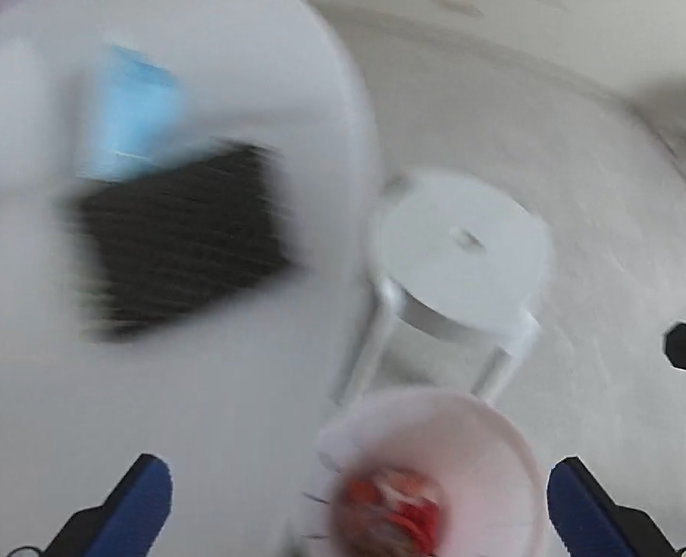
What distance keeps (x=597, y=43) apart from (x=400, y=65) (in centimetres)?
82.4

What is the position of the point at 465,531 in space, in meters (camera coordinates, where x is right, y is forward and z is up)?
(0.161, 0.529, -0.327)

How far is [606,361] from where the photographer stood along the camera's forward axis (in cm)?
105.1

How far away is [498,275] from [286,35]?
1.431 feet

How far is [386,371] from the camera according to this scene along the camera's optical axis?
3.330 ft

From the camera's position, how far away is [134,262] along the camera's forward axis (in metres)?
0.233

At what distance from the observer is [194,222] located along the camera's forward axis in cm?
24.9

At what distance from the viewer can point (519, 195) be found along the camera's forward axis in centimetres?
132.4

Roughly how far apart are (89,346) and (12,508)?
10.4 cm

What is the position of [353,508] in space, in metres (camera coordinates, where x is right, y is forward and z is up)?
(0.013, 0.570, -0.305)

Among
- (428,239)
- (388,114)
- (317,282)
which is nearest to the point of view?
(317,282)

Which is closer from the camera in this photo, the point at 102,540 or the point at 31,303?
the point at 102,540

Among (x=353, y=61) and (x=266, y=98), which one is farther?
(x=353, y=61)

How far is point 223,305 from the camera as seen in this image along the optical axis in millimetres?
250

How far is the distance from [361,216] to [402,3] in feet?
6.050

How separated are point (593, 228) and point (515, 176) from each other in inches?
11.37

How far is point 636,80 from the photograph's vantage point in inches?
61.46

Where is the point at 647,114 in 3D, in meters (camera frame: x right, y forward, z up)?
(1.326, 1.658, 0.779)

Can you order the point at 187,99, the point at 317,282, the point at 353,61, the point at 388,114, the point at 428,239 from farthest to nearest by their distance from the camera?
the point at 353,61
the point at 388,114
the point at 428,239
the point at 187,99
the point at 317,282

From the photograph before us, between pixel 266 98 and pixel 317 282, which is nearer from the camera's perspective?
pixel 317 282

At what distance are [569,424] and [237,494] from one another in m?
0.986

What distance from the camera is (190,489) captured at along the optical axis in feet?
0.651

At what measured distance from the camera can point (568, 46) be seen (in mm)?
1594
